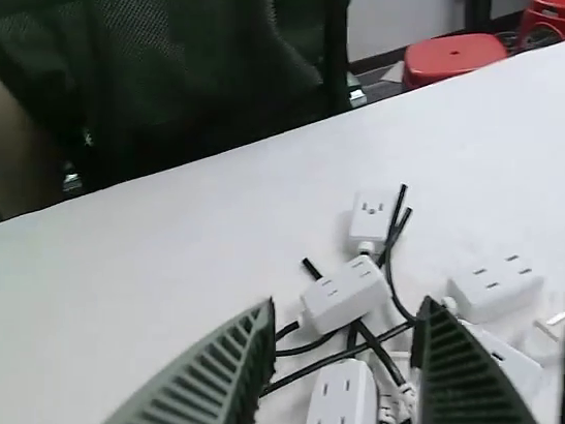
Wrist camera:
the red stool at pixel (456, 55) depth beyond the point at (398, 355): 111cm
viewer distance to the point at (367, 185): 35cm
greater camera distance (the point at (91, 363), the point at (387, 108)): the point at (387, 108)
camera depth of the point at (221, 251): 34cm
